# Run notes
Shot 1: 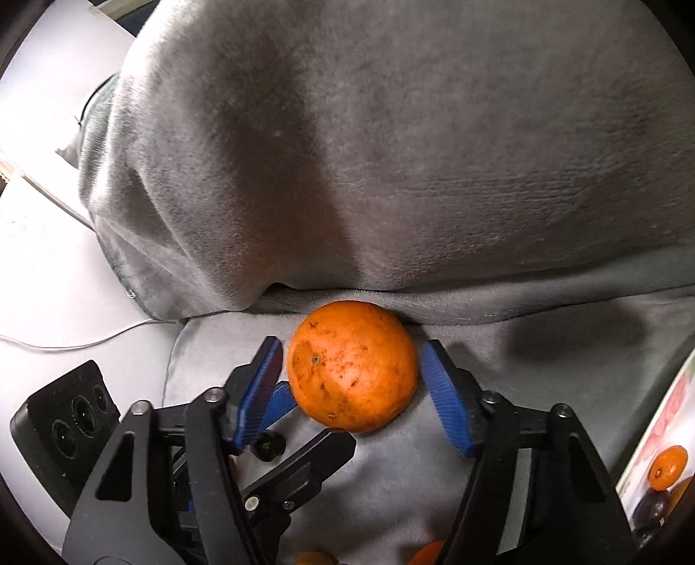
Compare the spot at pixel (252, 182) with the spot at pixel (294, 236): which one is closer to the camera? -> The spot at pixel (252, 182) is nearer the lens.
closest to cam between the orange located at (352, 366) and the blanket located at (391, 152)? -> Pretty sure it's the blanket.
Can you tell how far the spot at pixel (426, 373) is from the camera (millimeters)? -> Depth: 107 millimetres.
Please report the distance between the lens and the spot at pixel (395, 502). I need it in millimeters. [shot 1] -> I'd estimate 107 millimetres.
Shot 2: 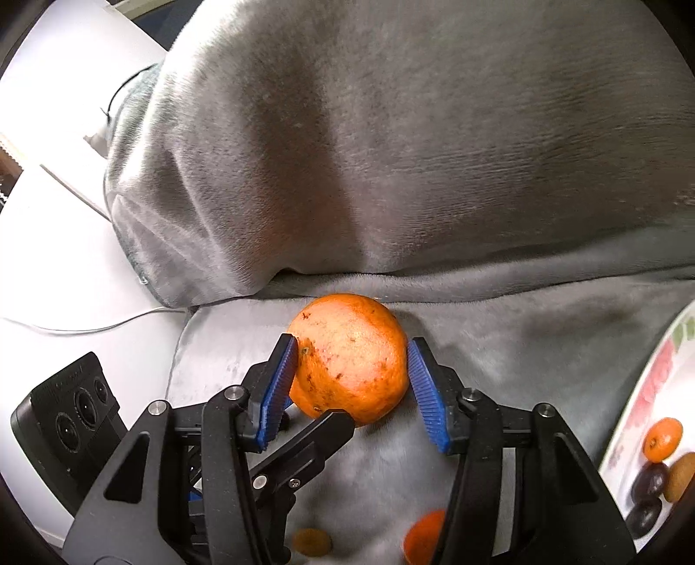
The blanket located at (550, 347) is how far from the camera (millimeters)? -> The depth is 110 millimetres.
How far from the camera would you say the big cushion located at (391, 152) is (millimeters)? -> 94 millimetres, roughly.
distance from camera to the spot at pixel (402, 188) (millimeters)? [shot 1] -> I'd say 78 millimetres.
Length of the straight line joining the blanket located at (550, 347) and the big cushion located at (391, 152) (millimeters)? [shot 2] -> Close to 126 millimetres.
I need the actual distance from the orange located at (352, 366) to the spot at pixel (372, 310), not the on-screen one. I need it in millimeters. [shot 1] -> Around 31 millimetres.
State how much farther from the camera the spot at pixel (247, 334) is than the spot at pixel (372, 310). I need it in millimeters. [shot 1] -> By about 107 millimetres.
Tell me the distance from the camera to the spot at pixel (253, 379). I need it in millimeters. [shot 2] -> Depth: 86 millimetres.
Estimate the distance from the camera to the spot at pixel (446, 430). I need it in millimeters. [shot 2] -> About 61 millimetres from the camera.
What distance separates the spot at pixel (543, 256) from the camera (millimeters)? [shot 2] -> Roughly 118 millimetres from the viewpoint.
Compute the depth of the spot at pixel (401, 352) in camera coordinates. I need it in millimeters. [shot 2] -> It's 120 millimetres away.
